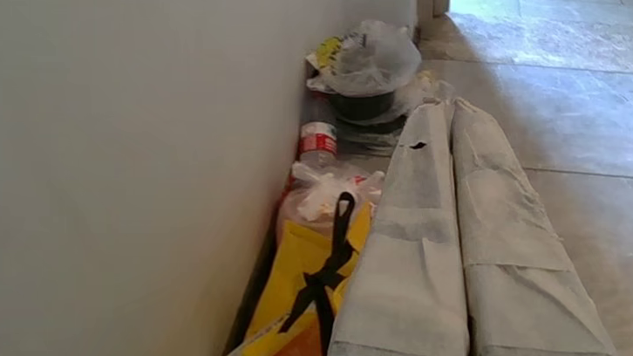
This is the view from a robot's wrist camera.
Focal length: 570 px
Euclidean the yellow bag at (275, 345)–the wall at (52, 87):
33 cm
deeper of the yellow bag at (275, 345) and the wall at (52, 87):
the yellow bag
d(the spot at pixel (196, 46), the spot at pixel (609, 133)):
90 cm
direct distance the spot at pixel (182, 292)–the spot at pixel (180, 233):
7 cm
